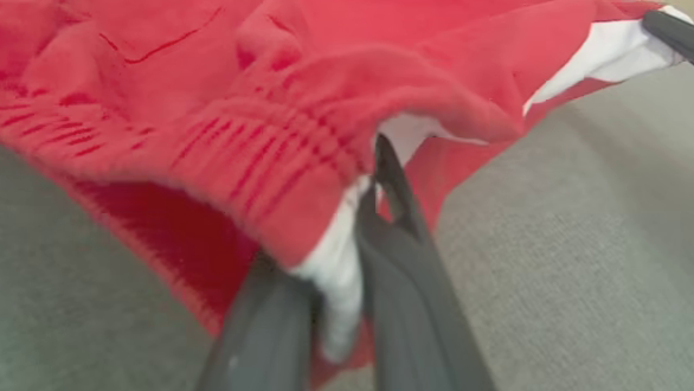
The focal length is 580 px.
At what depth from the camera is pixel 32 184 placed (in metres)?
0.173

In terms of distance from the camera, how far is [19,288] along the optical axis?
0.152 meters

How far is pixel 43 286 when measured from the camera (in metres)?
0.155

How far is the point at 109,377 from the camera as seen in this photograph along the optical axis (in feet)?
0.489

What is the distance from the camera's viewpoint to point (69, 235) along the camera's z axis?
0.168 m
